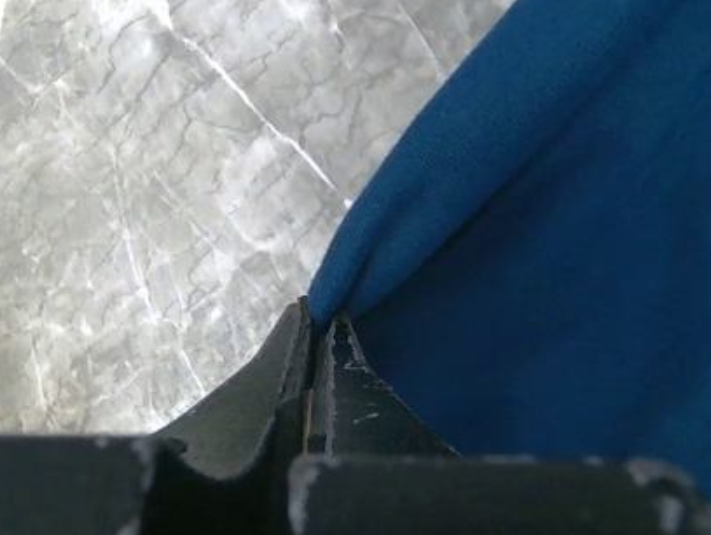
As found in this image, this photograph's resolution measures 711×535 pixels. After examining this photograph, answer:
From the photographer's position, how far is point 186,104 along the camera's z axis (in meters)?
0.21

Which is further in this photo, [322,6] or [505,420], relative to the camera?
[322,6]

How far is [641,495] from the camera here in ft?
0.11

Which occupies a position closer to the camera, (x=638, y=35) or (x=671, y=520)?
(x=671, y=520)

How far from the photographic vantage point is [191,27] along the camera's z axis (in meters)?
0.21

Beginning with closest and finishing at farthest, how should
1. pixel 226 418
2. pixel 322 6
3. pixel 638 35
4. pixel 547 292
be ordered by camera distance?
1. pixel 226 418
2. pixel 638 35
3. pixel 547 292
4. pixel 322 6

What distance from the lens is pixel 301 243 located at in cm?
20.1

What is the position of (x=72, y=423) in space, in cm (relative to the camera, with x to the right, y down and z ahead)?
(-8.7, 4.8, 20.9)

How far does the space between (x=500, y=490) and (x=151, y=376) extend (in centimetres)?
18.8

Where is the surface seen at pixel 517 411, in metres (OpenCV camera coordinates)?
(0.043, 0.038, 0.182)

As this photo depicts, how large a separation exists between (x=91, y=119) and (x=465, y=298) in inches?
5.04

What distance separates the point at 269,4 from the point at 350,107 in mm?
41

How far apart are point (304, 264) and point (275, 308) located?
0.051 feet

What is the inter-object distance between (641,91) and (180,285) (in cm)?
13.9

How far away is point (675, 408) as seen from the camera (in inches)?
6.94

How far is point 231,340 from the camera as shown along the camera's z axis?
20.3 centimetres

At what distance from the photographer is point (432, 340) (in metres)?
0.18

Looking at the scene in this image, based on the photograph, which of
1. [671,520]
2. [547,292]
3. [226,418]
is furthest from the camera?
[547,292]

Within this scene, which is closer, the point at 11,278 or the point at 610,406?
the point at 610,406

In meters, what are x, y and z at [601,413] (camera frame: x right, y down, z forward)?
(0.064, 0.038, 0.179)

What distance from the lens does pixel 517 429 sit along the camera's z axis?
0.18 meters

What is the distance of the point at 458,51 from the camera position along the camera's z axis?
0.20 meters

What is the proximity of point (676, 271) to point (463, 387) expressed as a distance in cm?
6.3
